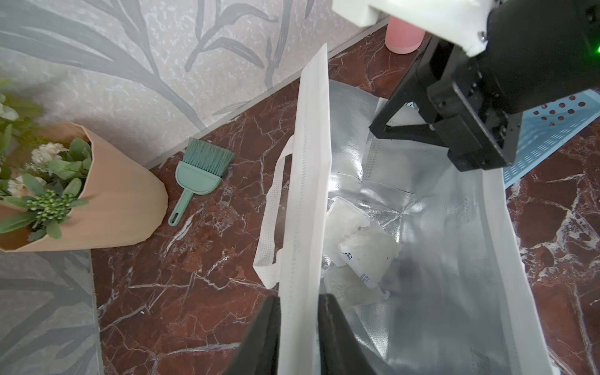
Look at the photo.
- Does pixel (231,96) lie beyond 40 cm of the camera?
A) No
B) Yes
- B
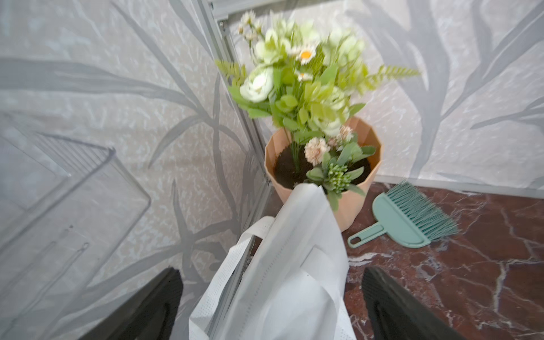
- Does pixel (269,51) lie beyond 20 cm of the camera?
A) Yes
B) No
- A
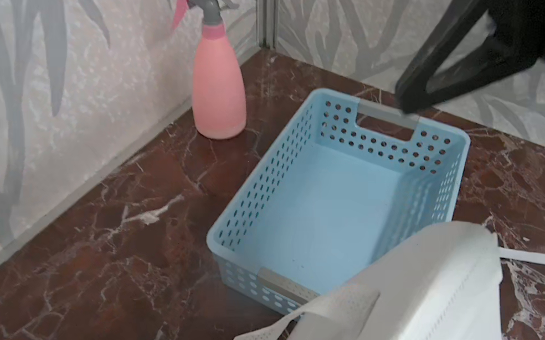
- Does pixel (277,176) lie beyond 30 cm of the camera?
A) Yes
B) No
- A
